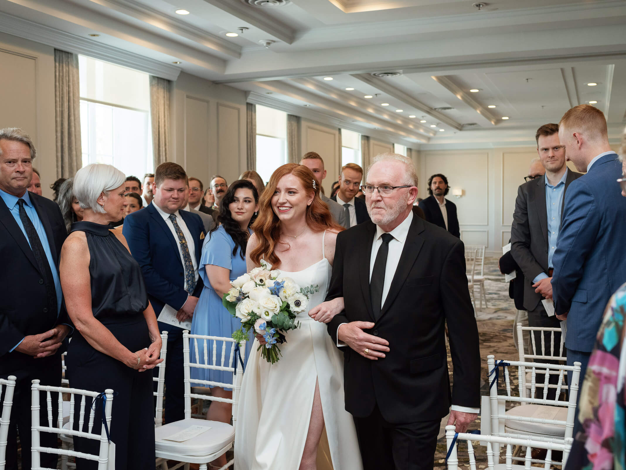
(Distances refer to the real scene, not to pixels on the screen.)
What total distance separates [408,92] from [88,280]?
10.5 meters

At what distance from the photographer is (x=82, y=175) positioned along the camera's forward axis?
8.44 ft

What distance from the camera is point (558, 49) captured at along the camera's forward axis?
7.09m

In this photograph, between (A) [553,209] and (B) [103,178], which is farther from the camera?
(A) [553,209]

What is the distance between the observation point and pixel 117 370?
2.56 m

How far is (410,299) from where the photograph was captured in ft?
7.13

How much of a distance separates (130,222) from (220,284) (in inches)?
32.6

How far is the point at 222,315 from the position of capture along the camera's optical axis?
3663 mm

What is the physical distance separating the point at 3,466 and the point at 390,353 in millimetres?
1577

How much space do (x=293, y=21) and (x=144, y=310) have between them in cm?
561

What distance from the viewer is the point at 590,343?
262cm

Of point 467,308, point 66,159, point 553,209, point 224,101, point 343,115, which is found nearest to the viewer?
point 467,308

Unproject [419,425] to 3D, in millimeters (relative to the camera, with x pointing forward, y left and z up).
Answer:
(2156, -404, -717)

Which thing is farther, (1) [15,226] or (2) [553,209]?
(2) [553,209]

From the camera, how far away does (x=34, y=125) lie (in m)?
6.62

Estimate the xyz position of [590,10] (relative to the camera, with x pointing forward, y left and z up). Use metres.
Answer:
(6.45, -3.15, 2.55)

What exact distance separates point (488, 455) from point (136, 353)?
64.3 inches

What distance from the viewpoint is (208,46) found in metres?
7.93

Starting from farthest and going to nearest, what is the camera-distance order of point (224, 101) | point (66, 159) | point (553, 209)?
point (224, 101), point (66, 159), point (553, 209)

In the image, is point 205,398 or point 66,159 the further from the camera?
point 66,159

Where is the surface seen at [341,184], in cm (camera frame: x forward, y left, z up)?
(585, -29, 51)

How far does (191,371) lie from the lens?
3.58m

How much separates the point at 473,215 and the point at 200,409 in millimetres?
16848
